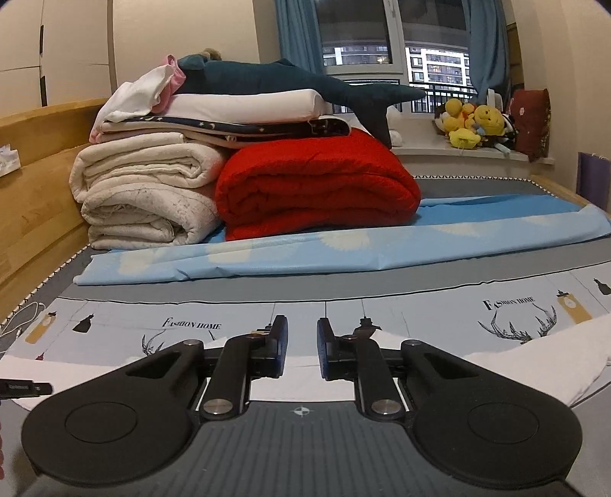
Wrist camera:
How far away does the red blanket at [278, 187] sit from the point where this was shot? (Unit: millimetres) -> 719 mm
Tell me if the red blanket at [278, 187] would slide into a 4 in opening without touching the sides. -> nope
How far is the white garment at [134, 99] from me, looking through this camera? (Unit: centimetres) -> 70.7 cm
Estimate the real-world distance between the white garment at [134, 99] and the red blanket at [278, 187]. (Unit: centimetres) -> 58.7 cm
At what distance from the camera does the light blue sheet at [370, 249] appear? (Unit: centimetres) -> 65.4 cm
